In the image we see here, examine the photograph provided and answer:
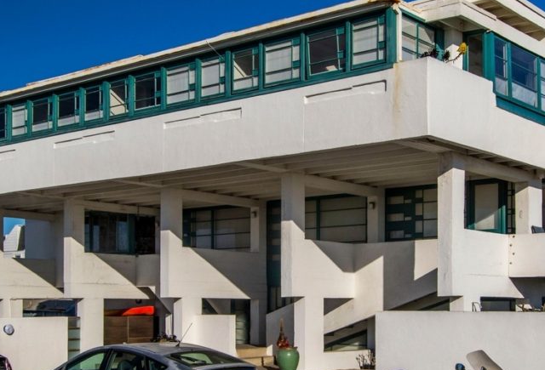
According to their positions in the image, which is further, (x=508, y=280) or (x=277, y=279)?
(x=277, y=279)

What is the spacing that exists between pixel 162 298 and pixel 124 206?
5486mm

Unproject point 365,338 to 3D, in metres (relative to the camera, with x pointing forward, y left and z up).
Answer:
(24.04, -2.47, -4.07)

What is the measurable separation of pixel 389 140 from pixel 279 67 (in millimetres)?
3657

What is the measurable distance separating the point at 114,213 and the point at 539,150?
600 inches

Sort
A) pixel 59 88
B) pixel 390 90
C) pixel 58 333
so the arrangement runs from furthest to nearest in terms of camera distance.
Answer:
1. pixel 59 88
2. pixel 58 333
3. pixel 390 90

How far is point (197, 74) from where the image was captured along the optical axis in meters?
21.5

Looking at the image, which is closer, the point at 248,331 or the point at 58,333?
the point at 58,333

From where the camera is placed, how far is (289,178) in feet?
69.4

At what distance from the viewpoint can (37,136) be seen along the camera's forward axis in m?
25.2

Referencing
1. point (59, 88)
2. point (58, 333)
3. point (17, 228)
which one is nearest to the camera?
point (58, 333)

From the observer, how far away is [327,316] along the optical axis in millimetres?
23218

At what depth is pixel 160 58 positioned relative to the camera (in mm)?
22229

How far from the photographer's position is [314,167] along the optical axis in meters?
21.0

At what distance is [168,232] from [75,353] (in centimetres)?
428

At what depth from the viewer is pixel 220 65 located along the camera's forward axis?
21.1m

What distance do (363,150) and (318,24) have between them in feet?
9.25

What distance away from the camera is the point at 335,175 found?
22.3 metres

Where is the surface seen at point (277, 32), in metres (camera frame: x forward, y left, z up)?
(19.71, -0.10, 3.26)

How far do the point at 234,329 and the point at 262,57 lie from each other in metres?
7.67

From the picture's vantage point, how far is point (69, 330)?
25.4 m

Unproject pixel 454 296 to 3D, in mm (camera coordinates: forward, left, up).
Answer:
(18244, -3653, -2240)

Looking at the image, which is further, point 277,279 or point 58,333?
point 277,279
